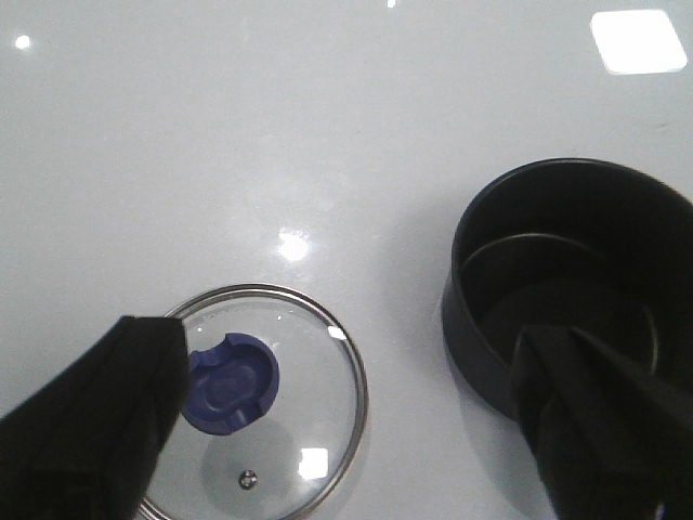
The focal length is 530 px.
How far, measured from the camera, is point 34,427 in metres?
0.07

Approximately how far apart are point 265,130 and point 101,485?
0.45 meters

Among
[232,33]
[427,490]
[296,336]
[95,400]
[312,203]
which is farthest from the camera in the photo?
[232,33]

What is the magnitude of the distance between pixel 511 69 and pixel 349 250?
0.869ft

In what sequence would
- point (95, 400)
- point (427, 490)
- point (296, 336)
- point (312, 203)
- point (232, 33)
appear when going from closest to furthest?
1. point (95, 400)
2. point (427, 490)
3. point (296, 336)
4. point (312, 203)
5. point (232, 33)

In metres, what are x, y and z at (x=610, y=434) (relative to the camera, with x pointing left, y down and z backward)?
(-0.037, 0.028, -0.076)

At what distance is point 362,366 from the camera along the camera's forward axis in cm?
37.5

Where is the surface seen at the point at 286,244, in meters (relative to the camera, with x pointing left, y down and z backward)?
(0.050, 0.007, -0.437)

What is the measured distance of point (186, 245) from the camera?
43.7cm

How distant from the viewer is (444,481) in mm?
345

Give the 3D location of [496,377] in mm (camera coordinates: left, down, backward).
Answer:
(-88, 84, -316)

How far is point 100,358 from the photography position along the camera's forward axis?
88mm

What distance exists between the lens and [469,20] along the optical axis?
0.58 m

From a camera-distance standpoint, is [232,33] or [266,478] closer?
[266,478]

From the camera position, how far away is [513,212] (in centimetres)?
40.1

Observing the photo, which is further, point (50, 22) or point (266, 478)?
point (50, 22)

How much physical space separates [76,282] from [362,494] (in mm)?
268

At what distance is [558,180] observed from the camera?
1.229 feet

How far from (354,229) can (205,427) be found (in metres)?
0.20

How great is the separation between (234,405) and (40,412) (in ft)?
0.84

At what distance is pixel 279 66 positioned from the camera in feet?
1.78

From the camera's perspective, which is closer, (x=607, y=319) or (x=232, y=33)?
(x=607, y=319)

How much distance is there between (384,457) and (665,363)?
0.20 meters
